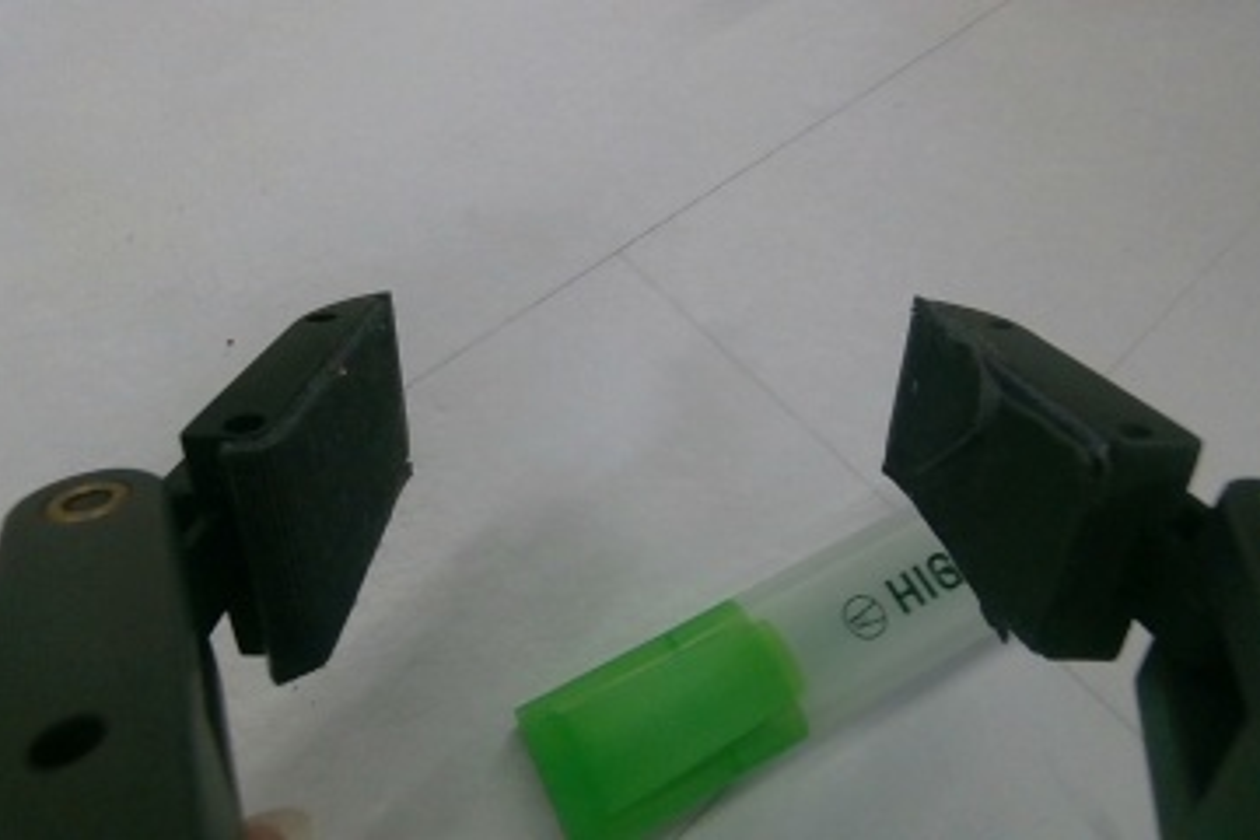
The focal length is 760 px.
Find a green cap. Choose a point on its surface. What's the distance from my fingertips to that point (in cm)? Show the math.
Where the fingertips would meet: at (632, 387), depth ≈ 10.8 cm
Green cap: at (677, 715), depth ≈ 11.7 cm
Forward = object depth - fingertip depth = 11.7 - 10.8 = 0.9 cm
Right of the fingertips ≈ 0.7 cm
Down from the fingertips ≈ 5.0 cm
Straight-line distance = √(forward² + right² + down²) = √(0.9² + 0.7² + 5.0²) = 5.1 cm
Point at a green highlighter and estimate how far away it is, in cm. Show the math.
Location: (775, 666)
Edges: (715, 609), (786, 746)
Apparent size = √((786 - 715)² + (746 - 609)²) = 154 px
Actual size ≈ 2.3 cm
Distance from the camera = focal length × actual size / apparent size = 760 × 2.3 / 154 = 11.4 cm
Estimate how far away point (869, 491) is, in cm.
15.2
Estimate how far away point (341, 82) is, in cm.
19.7
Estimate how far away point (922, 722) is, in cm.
13.1
